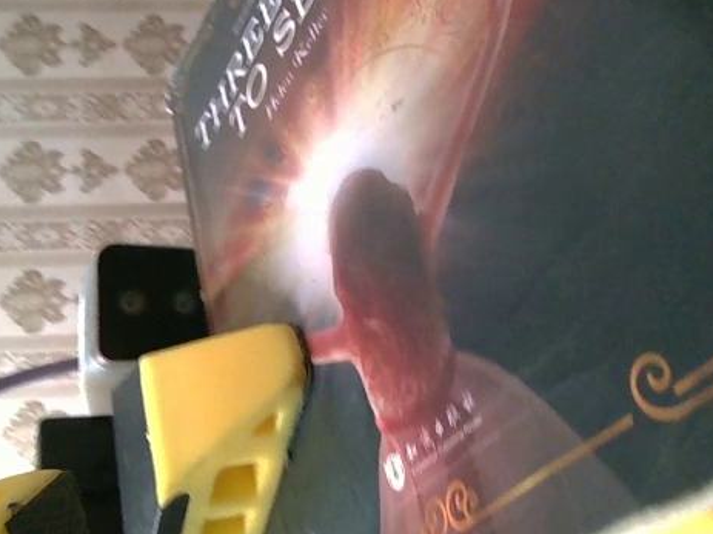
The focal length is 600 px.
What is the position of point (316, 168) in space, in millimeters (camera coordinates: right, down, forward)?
(-8, -21, 126)

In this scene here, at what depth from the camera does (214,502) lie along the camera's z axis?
0.120 m

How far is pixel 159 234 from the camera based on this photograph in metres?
0.646

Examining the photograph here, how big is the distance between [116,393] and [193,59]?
12.5 cm

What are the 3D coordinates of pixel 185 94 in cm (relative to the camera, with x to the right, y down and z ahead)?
(-6.2, -6.2, 21.5)

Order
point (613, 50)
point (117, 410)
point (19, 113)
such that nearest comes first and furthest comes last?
point (613, 50) → point (117, 410) → point (19, 113)

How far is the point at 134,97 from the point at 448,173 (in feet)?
2.113

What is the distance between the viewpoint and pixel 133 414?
0.440ft

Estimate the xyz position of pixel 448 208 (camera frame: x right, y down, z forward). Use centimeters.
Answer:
(1.3, -0.9, 8.8)

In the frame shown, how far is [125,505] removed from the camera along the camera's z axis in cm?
13.5

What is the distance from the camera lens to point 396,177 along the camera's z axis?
10.1cm

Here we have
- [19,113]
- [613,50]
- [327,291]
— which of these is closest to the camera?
[613,50]

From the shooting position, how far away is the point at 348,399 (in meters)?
0.107

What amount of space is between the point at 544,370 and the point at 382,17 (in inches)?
2.91

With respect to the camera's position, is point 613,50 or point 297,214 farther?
point 297,214

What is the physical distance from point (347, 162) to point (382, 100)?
1.4 centimetres

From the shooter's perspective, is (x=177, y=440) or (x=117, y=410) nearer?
(x=177, y=440)

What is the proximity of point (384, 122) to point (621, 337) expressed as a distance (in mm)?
60

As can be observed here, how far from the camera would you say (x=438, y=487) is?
0.271 feet

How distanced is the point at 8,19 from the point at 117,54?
0.124 meters

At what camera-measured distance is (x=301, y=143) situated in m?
0.133

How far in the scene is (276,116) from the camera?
0.147 m

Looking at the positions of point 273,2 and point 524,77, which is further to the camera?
point 273,2
